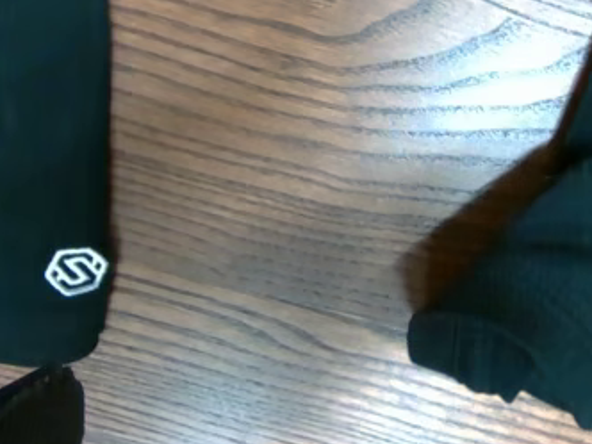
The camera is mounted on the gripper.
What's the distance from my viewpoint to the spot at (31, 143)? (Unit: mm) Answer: 211
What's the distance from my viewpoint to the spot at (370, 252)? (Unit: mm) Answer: 214
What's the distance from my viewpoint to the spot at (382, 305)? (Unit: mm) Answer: 218
